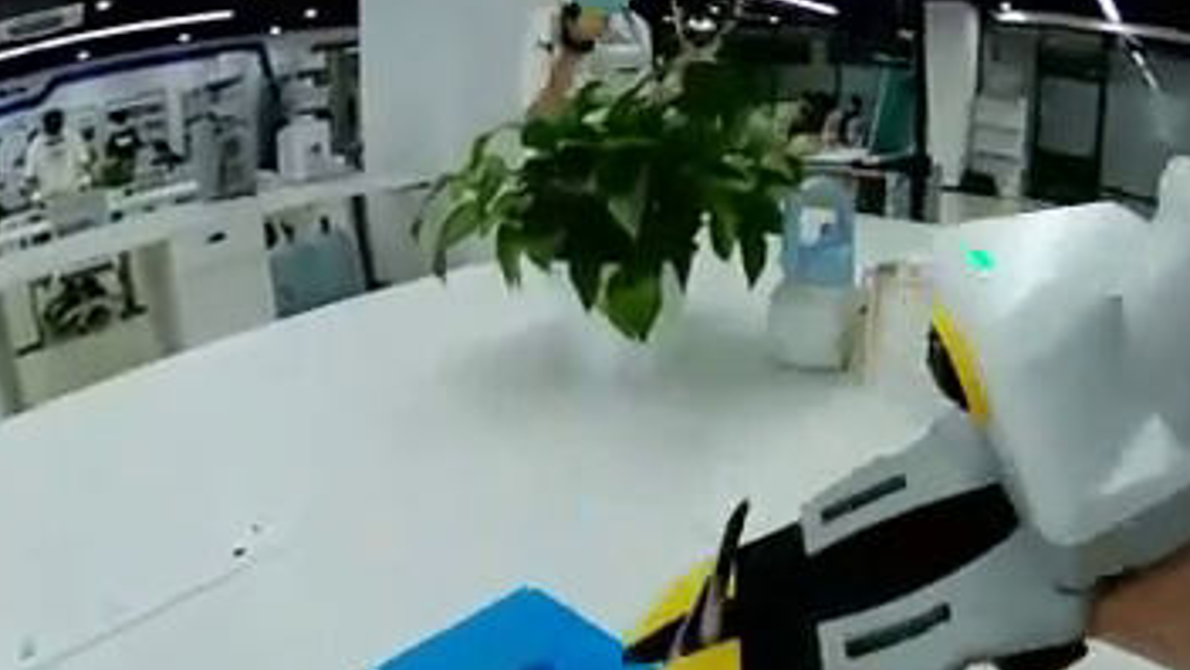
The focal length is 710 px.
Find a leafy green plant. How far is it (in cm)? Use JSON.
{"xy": [610, 187], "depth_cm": 62.2}
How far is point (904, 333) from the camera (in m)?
0.718
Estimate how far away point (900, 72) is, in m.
1.869
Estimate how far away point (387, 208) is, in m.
3.357
